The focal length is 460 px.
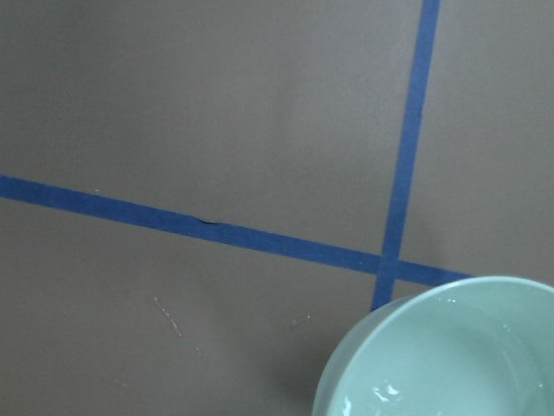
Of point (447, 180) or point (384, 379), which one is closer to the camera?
point (384, 379)

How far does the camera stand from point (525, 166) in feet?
0.798

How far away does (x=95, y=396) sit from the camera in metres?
0.209

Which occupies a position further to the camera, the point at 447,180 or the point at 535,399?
the point at 447,180

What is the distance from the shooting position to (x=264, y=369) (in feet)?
0.714

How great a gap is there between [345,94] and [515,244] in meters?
0.119

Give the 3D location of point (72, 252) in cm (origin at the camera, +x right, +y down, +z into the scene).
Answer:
(-9.4, 2.0, 21.1)

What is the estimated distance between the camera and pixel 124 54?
21.9 centimetres

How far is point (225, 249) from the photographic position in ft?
0.720

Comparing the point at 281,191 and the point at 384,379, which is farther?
the point at 281,191

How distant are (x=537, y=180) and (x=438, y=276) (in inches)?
3.04

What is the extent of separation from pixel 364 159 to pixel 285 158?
4.0 centimetres

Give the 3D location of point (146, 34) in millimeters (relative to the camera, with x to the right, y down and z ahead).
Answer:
(-63, -83, 221)

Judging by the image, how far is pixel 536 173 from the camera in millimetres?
244

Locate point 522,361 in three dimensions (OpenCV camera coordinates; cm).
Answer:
(11.1, 7.0, 20.5)

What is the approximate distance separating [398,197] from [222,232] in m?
0.090

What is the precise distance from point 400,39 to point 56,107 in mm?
174

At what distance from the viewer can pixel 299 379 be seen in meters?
0.219

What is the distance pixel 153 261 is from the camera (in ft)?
0.706

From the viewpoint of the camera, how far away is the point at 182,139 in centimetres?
22.0

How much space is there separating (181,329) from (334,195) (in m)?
0.098
